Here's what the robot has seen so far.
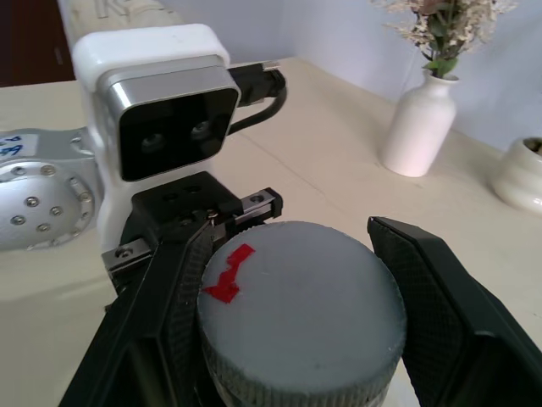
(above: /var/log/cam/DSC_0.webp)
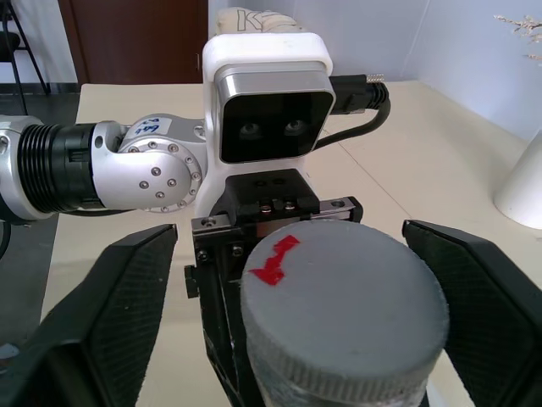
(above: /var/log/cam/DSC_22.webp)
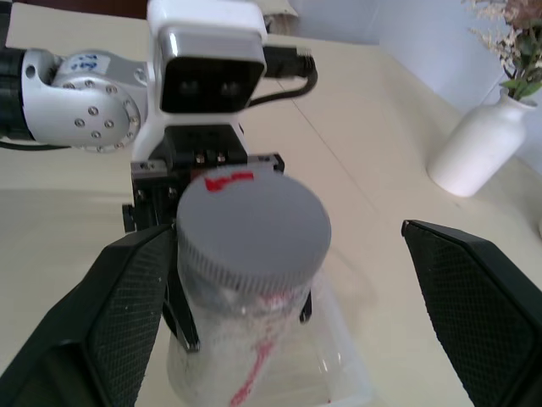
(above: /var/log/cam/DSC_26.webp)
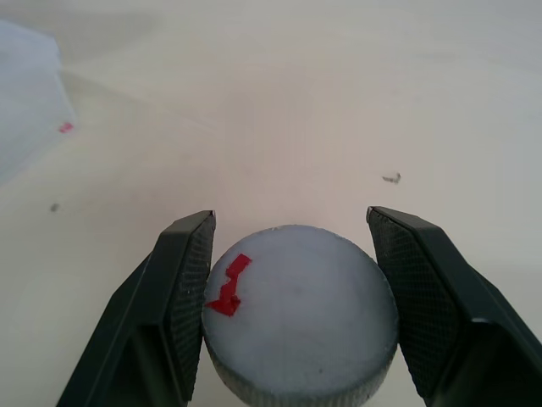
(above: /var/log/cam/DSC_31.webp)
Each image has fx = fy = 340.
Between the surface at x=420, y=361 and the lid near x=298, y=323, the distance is 27 millimeters.
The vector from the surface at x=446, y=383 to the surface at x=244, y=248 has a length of 51 millimeters.
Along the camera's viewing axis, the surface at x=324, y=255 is 83 millimeters out.
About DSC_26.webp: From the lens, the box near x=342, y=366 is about 260 millimeters away.
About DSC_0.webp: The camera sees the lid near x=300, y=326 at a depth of 70 millimeters.
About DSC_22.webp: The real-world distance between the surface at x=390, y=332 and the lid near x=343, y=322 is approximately 11 millimeters.
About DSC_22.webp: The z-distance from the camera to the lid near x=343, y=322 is 69 millimeters.
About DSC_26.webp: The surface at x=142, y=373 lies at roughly 75 millimeters from the camera.
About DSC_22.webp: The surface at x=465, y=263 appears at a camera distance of 72 millimeters.
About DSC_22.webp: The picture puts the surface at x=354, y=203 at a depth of 155 millimeters.
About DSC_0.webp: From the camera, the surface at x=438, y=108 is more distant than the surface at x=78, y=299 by 177 millimeters.
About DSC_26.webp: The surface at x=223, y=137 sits 163 millimeters from the camera.
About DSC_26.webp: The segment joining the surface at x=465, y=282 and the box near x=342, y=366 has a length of 218 millimeters.
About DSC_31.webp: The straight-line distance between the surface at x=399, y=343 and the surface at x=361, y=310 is 16 millimeters.
